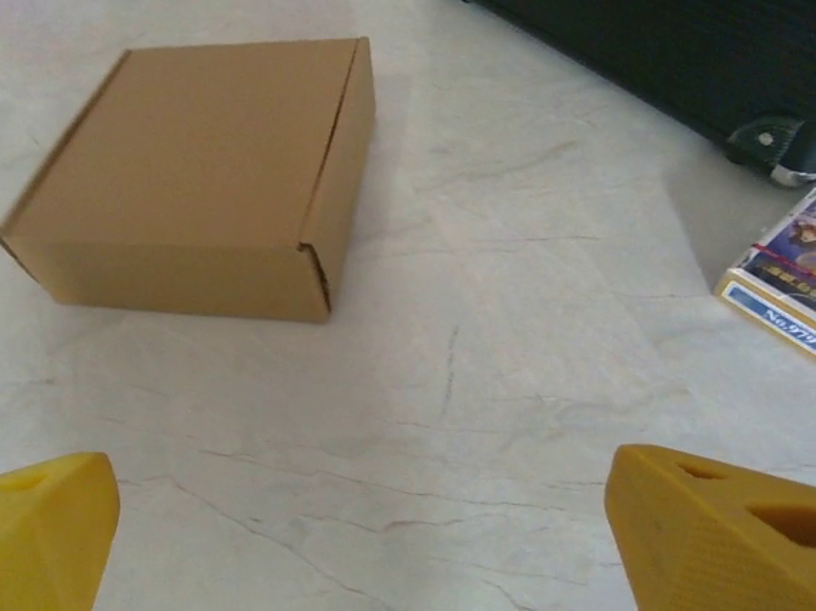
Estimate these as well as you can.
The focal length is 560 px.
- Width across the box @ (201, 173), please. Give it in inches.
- Approximately 6.3 inches.
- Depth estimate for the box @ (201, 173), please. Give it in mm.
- Approximately 260 millimetres.
